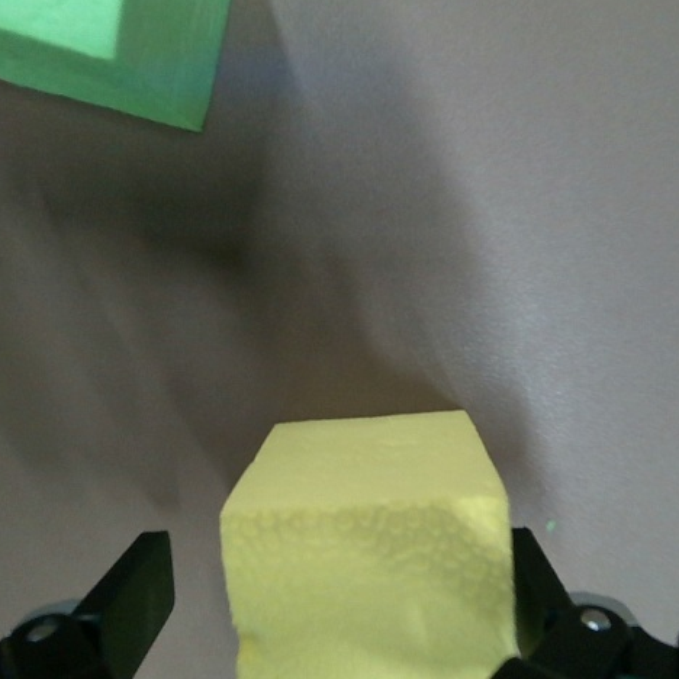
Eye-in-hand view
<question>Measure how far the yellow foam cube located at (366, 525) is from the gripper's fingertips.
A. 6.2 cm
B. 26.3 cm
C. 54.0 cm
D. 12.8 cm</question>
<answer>A</answer>
